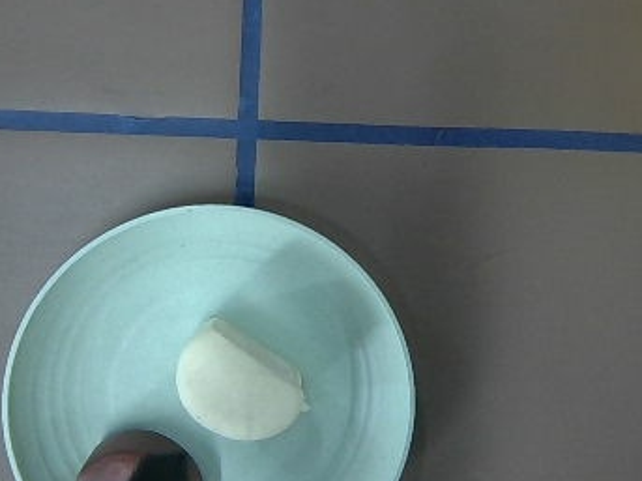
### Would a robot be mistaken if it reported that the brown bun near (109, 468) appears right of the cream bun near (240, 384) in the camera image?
Yes

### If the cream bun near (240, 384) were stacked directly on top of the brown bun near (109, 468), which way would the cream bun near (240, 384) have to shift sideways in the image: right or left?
Left

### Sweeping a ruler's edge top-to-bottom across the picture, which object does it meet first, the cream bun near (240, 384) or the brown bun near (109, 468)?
The cream bun

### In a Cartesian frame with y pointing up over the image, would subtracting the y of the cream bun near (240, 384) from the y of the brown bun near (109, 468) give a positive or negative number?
Negative

